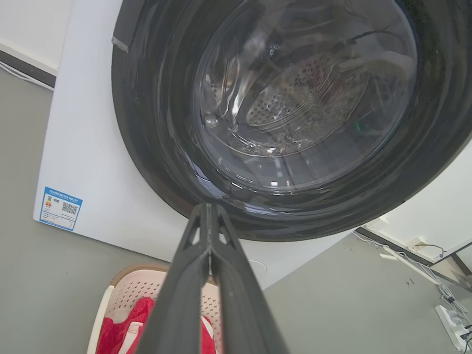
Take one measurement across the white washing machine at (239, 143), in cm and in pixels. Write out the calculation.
True span ~ 60.7 cm
Edge pixels: (44, 143), (465, 143)
Span in pixels = 465 - 44 = 421 px
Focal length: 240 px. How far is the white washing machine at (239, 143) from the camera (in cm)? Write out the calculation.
Distance = focal length * true span / span in pixels = 240 * 60.7 / 421 = 34.6 cm
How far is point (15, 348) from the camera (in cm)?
34.7
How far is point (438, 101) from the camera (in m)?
0.30
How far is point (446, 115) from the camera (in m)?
0.31
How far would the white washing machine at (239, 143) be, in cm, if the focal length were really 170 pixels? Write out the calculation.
Distance = focal length * true span / span in pixels = 170 * 60.7 / 421 = 24.5 cm
